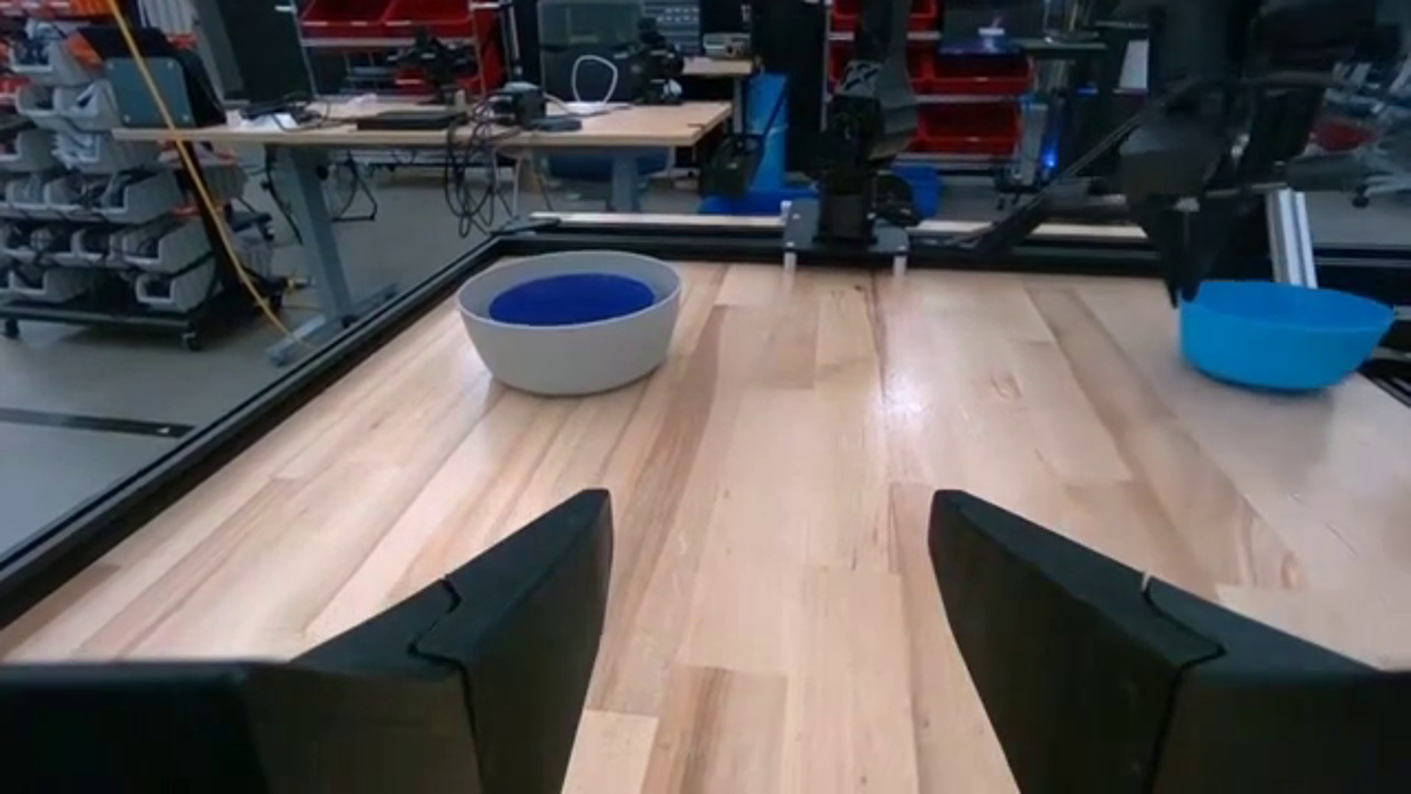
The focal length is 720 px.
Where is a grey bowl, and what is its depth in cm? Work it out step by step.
Location: (569, 349)
Edge pixels: (468, 330), (674, 317)
Apparent size = sqrt((674 - 468)**2 + (330 - 317)**2) = 206 px
Actual size ~ 14.4 cm
Distance = focal length * actual size / apparent size = 720 * 14.4 / 206 = 50.3 cm
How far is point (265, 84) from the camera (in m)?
2.514
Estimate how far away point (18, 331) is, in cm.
302.7
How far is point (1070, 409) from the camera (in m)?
0.467
